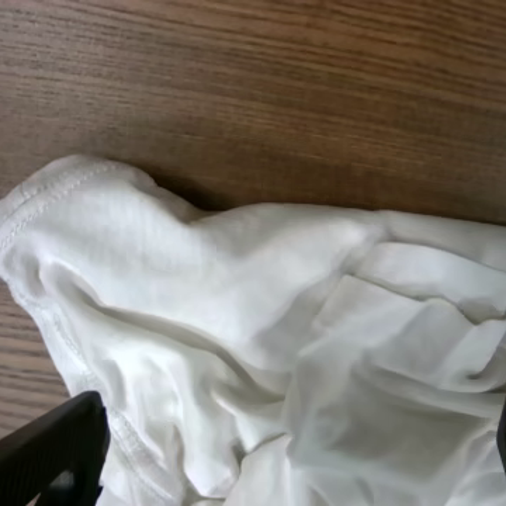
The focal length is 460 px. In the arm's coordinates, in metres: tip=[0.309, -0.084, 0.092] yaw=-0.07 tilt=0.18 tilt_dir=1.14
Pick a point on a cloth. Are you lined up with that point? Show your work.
Cloth: pixel (301, 342)
Going straight down, the gripper lands at: (290, 278)
Gap right in the picture ≈ 0.005 m
Gap up in the picture ≈ -0.029 m
Picture right, in the arm's axes = (cos(yaw), sin(yaw)) = (cos(-0.07), sin(-0.07)) = (0.998, -0.070)
Picture up, in the arm's axes = (-sin(yaw), cos(yaw)) = (0.070, 0.998)
Move = gap right · picture right + gap up · picture up = 0.005 · (0.998, -0.070) + (-0.029) · (0.070, 0.998) = (0.003, -0.029) m
Target = tip + move = (0.309, -0.084) + (0.003, -0.029) = (0.312, -0.113) m
Length of the move = √(0.003² + (-0.029)²) = 0.029 m
Lined up (within 0.02 m)? 0.029 ≥ 0.02, so no
